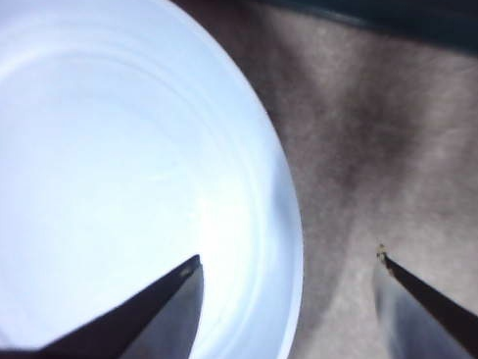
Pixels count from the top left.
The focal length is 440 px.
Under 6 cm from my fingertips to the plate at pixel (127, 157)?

No

